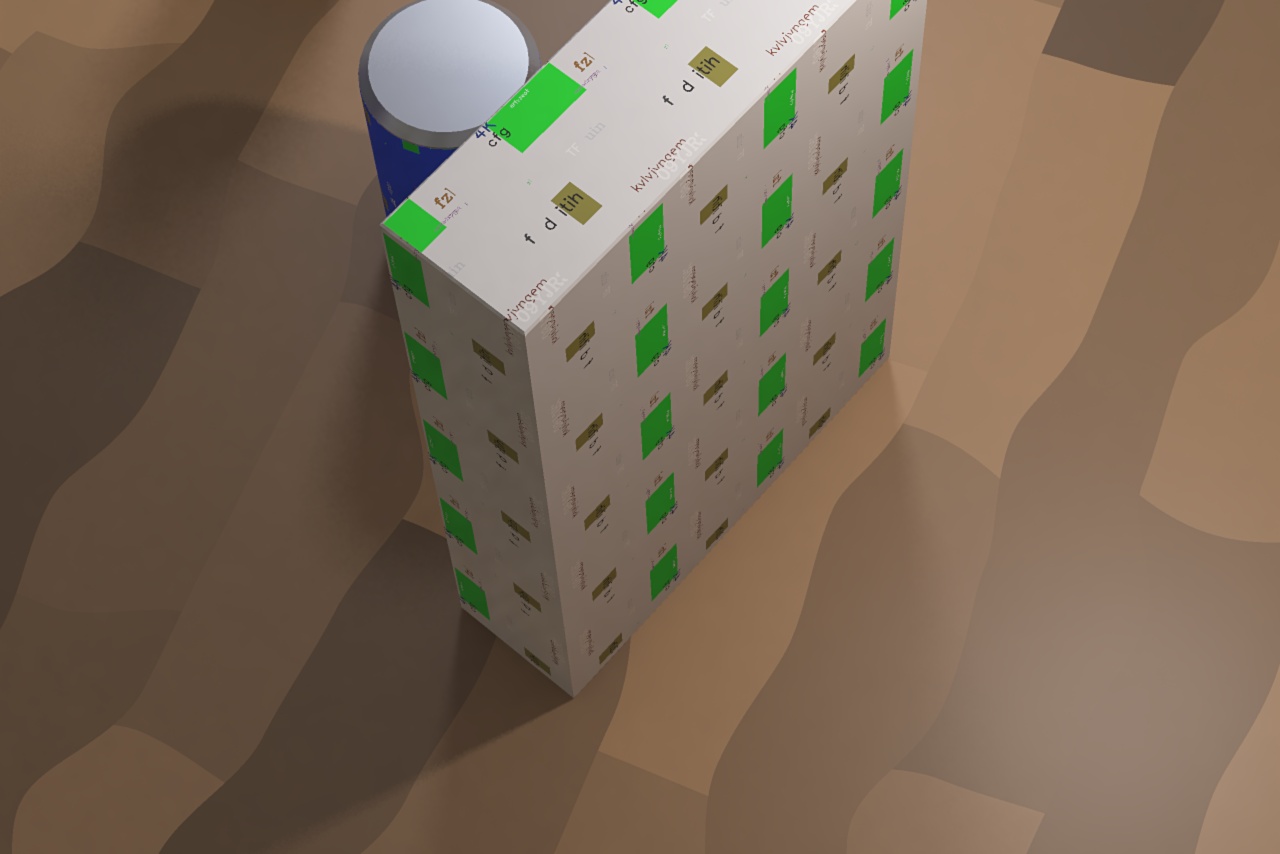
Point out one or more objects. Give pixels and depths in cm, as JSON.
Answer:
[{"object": "box", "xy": [650, 297], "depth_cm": 87.7}]

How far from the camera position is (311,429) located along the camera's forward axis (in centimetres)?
112.3

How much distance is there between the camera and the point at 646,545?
1.03 meters

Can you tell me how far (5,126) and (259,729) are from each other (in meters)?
0.29

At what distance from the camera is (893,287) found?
1076 millimetres

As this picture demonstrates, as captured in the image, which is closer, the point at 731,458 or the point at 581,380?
the point at 581,380

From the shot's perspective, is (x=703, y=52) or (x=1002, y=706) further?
(x=1002, y=706)

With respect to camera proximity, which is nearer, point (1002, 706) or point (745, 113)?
point (745, 113)

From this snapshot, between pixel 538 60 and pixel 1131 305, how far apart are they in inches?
10.14

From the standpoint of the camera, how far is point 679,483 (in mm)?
1014

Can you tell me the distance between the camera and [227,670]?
3.544ft

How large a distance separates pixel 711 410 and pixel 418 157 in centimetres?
14.9

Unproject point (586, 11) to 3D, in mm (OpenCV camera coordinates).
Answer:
(-22, -172, 1205)

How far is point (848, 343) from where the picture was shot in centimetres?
107.4

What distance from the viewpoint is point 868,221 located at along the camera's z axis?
1.00 metres

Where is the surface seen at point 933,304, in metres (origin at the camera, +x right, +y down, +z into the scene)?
(0.115, -0.048, 1.140)

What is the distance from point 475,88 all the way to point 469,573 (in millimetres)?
174

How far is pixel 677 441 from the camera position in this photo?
3.226ft
